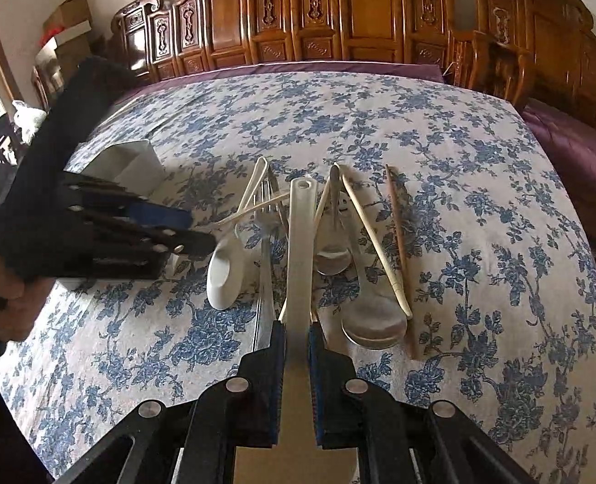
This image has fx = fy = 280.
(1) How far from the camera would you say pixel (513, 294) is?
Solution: 17.6 cm
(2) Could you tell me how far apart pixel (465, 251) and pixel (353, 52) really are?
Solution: 114.9 cm
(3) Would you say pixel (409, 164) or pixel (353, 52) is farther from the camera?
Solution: pixel (353, 52)
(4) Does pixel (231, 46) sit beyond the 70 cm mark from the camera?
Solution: yes
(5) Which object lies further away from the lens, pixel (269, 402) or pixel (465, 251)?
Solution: pixel (465, 251)
